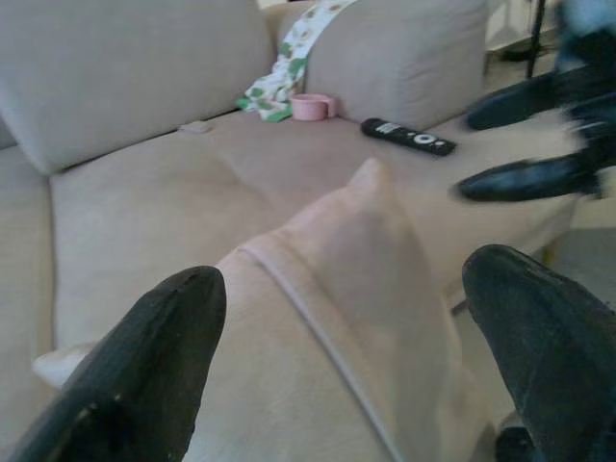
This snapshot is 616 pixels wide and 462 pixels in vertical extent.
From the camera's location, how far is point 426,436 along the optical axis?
264 millimetres

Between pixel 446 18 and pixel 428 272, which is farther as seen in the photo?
pixel 446 18

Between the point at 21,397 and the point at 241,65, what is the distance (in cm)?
73.0

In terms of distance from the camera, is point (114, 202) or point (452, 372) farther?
point (114, 202)

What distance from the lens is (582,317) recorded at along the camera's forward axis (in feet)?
0.217

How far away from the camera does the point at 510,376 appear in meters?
0.082

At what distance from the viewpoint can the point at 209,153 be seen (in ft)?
2.343

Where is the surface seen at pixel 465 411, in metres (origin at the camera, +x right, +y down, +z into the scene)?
(0.127, 0.141, 0.305)

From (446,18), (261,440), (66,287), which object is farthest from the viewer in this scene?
(446,18)

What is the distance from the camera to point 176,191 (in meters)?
0.592

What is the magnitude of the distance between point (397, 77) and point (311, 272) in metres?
0.498

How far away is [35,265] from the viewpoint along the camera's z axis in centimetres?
50.9

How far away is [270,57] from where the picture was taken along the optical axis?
863 millimetres

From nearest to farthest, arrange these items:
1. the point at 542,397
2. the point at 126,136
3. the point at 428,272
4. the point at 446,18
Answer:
the point at 542,397, the point at 428,272, the point at 446,18, the point at 126,136

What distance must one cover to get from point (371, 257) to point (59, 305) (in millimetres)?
372

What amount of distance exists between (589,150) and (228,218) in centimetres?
39.4

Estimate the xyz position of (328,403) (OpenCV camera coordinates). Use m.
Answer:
(0.013, 0.100, 0.227)

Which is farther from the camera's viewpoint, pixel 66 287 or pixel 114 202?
pixel 114 202

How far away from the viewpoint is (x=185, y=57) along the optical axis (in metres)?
0.806

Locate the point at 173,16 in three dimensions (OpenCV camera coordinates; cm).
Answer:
(-27.4, -45.0, 79.3)

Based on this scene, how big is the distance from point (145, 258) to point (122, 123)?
1.502 ft

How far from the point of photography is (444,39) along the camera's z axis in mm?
591

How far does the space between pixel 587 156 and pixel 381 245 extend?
5.04 inches
